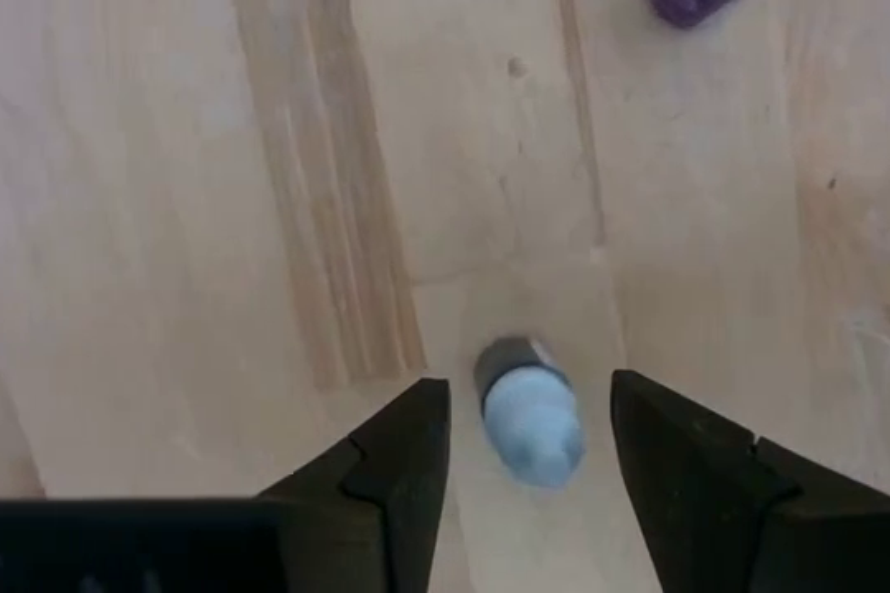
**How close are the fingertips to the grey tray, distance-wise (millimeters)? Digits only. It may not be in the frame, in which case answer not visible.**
not visible

**How far away is the small white-capped bottle from the hand's fingertips (millimeters)? Digits only. It may not be in the frame, in which case answer not visible.**
20

